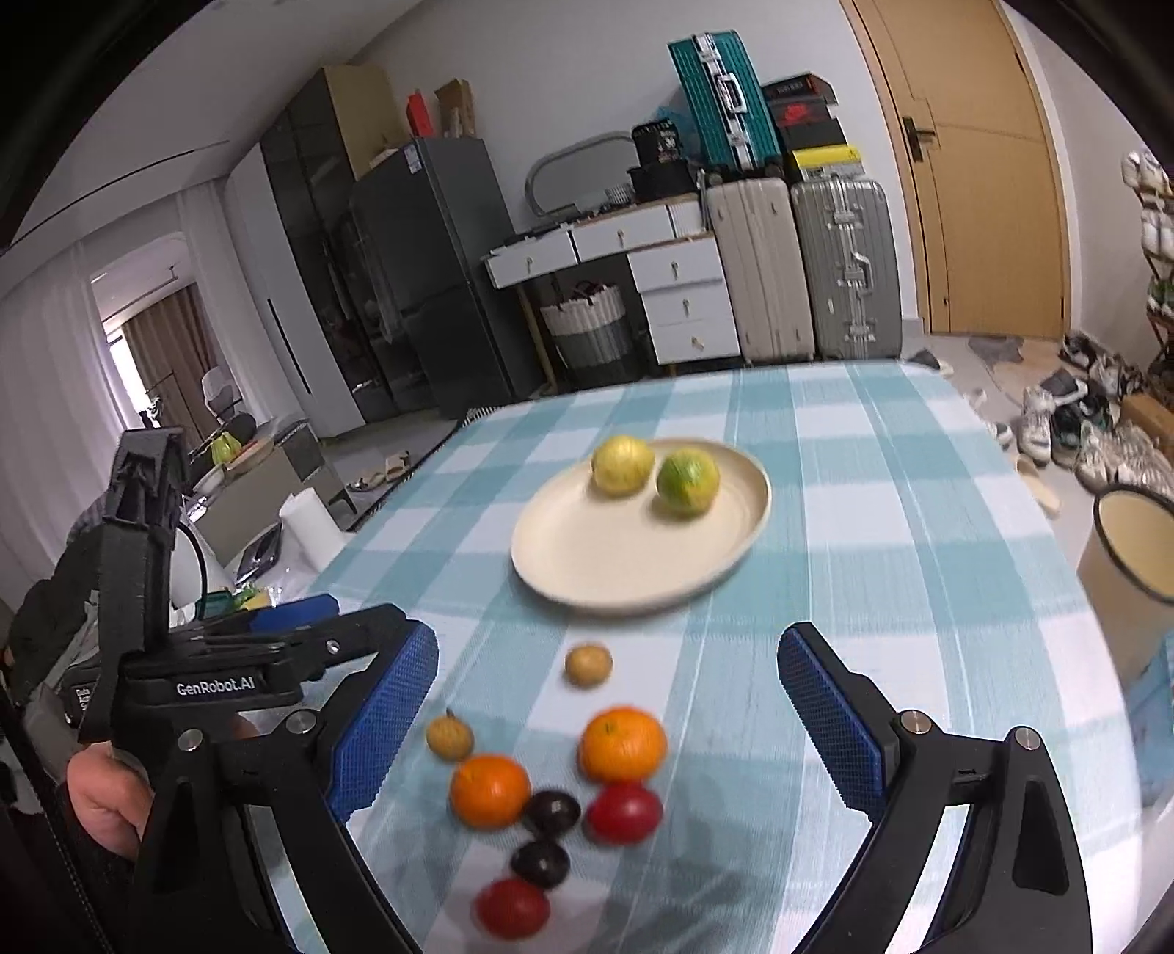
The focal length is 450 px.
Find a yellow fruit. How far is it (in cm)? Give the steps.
Location: (622, 464)
Edges: (623, 435), (623, 497)
Apparent size = 497 - 435 = 62 px
Real size ≈ 5.1 cm
Depth = focal length × real size / apparent size = 450 × 5.1 / 62 = 37.0 cm
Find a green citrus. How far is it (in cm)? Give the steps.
Location: (687, 481)
Edges: (658, 472), (716, 495)
Apparent size = √((716 - 658)² + (495 - 472)²) = 62 px
Real size ≈ 4.6 cm
Depth = focal length × real size / apparent size = 450 × 4.6 / 62 = 33.4 cm
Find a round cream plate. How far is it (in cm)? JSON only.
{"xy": [588, 566], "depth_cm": 32.8}
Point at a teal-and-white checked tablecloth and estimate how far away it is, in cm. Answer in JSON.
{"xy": [881, 529], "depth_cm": 27.2}
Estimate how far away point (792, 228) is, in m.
1.241
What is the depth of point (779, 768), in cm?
17.3
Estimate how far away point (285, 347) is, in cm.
248.5
